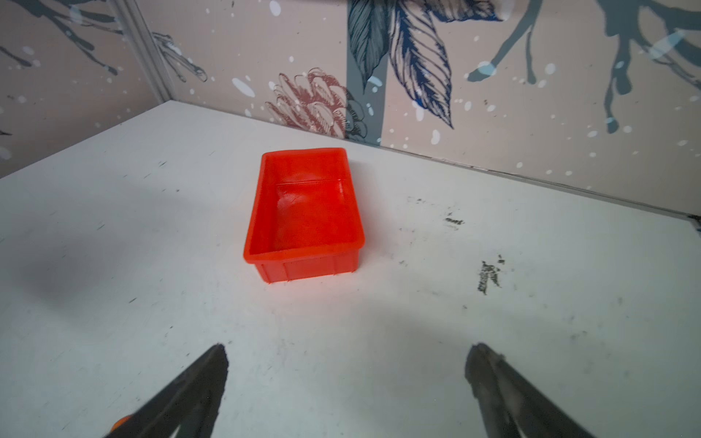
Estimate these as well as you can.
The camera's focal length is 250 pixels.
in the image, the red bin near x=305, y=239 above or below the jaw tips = above
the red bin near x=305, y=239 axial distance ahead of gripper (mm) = 238
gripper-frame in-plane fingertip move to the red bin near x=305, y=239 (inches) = left by 2, then down by 4
